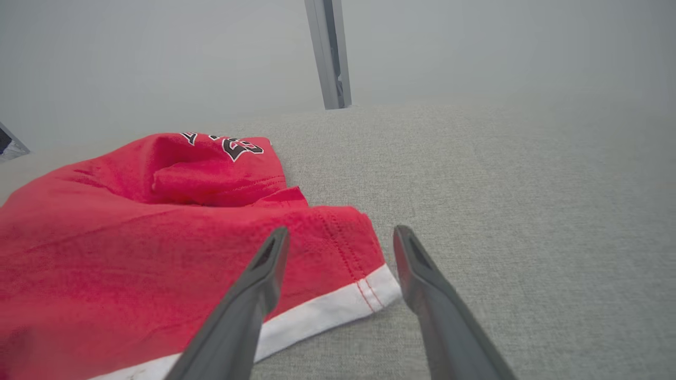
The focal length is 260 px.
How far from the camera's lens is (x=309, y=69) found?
58.4 cm

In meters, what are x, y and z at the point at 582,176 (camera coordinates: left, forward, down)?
(-0.188, 0.193, -0.026)

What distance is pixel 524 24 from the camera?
494 millimetres

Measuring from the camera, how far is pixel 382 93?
0.620 metres

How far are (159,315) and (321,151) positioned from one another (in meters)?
0.188

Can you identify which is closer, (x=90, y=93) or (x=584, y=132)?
(x=584, y=132)

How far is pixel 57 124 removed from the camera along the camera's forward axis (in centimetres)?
71.2

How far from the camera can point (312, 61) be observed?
57.3cm

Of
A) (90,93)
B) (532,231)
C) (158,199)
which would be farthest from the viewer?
(90,93)

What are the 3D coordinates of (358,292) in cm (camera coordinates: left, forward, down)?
(-1.1, 13.3, 4.2)

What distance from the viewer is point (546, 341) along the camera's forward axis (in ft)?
0.391

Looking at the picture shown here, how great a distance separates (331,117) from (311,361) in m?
0.282

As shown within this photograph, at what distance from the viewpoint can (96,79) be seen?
24.39 inches

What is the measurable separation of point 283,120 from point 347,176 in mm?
175

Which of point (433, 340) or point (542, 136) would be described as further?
point (542, 136)

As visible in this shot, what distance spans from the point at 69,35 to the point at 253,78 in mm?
421

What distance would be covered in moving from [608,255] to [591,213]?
0.035 metres

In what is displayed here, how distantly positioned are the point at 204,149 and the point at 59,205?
88 millimetres

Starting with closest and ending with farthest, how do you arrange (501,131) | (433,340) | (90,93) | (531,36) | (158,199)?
1. (433,340)
2. (158,199)
3. (501,131)
4. (531,36)
5. (90,93)

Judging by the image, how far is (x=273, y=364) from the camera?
128 mm

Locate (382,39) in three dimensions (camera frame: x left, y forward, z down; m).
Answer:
(-0.093, 0.540, -0.357)

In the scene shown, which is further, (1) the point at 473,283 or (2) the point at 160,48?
(2) the point at 160,48

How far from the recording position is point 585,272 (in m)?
0.140
